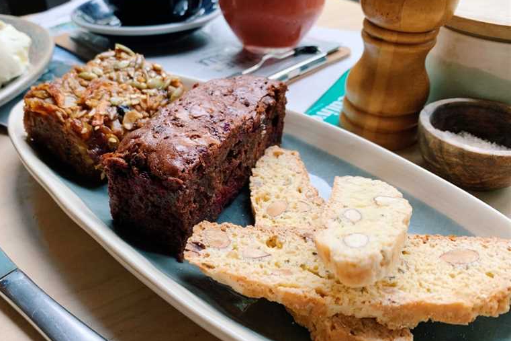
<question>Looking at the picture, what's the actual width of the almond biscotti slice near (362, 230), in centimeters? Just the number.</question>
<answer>3.9</answer>
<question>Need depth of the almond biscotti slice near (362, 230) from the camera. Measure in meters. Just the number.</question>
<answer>0.322</answer>
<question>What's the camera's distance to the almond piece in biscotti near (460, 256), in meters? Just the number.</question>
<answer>0.343</answer>
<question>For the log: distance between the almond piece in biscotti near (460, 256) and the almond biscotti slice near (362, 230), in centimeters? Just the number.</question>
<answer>5.7</answer>
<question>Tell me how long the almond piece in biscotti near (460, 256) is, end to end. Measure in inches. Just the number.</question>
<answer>0.7</answer>
